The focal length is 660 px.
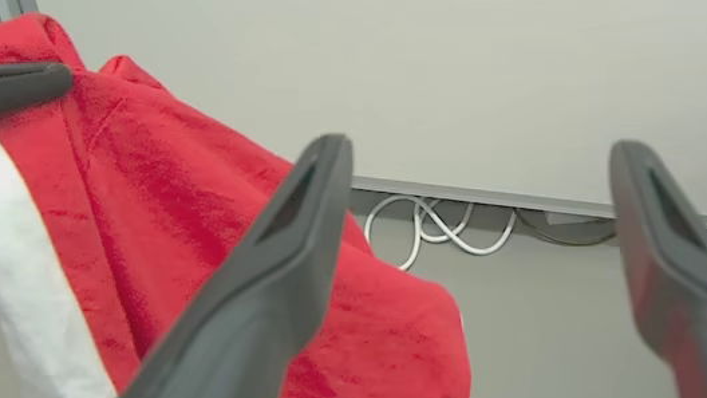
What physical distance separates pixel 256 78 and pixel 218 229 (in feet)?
2.179

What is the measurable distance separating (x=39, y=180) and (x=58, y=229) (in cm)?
1.5

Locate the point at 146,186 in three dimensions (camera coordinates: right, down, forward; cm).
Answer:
(-6.0, -0.4, 21.0)

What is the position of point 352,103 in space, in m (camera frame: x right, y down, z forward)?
(-0.001, -0.118, 0.817)

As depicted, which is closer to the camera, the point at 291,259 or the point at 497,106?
the point at 291,259

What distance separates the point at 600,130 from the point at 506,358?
0.275 metres

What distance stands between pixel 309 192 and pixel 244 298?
1.9 cm

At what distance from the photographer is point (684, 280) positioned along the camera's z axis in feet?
0.235

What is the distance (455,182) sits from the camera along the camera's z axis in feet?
2.731

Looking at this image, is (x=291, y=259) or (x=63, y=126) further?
(x=63, y=126)

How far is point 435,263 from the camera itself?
84.4 centimetres

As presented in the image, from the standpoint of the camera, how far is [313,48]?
0.789 m

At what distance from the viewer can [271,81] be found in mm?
840

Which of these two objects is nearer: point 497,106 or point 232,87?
point 497,106

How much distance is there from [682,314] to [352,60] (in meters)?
0.733

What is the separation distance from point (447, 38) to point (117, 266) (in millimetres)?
574

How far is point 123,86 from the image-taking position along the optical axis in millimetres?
210

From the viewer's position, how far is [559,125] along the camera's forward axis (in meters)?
0.732

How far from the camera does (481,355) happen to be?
0.716 metres

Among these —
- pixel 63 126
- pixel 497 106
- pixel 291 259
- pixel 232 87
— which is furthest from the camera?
pixel 232 87

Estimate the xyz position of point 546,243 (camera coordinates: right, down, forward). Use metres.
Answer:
(0.254, 0.061, 0.849)

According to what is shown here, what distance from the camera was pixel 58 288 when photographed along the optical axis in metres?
0.198

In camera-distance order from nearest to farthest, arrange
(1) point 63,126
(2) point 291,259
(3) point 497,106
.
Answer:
(2) point 291,259 < (1) point 63,126 < (3) point 497,106
